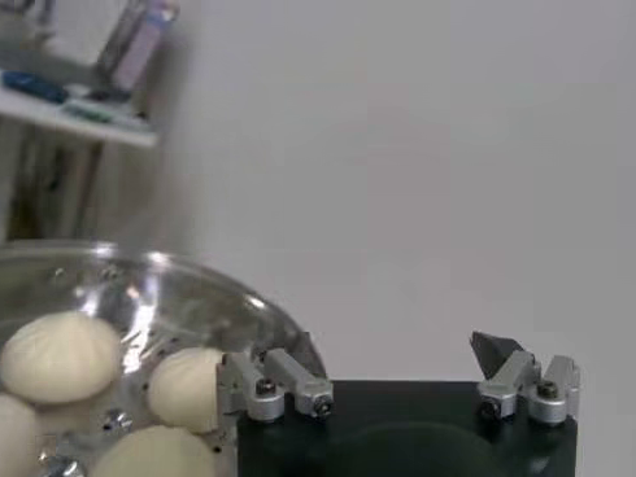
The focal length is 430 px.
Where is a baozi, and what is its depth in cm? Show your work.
Pixel: (60, 357)
Endpoints: (51, 313), (66, 403)
Apparent size = sqrt((66 - 51)^2 + (403 - 313)^2) = 91 px
Real size ≈ 7.3 cm
Distance = focal length * real size / apparent size = 430 * 7.3 / 91 = 34.5 cm
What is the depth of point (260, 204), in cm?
78.3
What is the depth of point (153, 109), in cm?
116.3
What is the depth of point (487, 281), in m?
0.452
